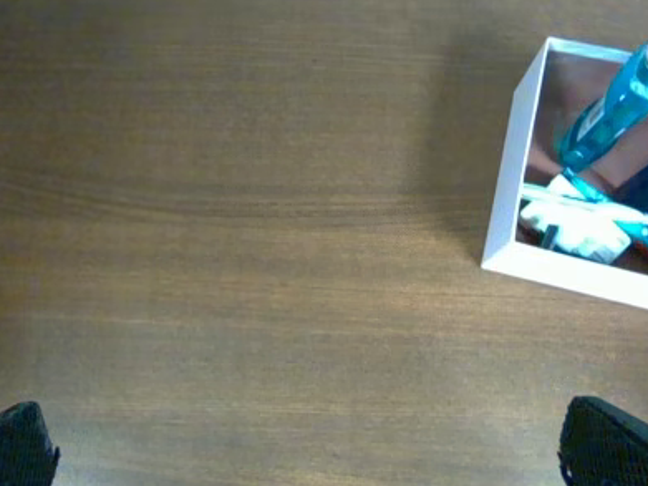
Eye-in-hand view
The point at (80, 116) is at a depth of 22.3 inches.
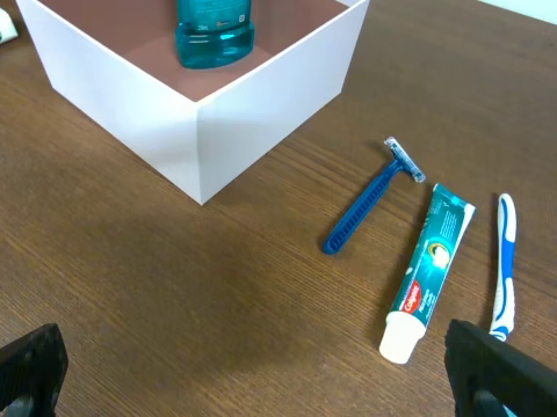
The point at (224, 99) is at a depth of 8.6 inches.
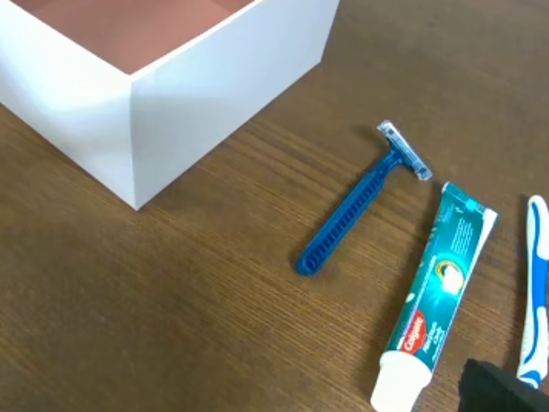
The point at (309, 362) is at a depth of 9.4 inches.
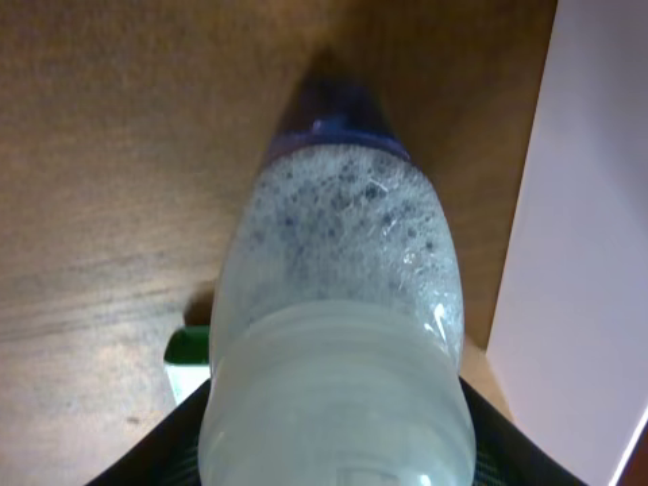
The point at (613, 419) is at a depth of 4.3 inches.
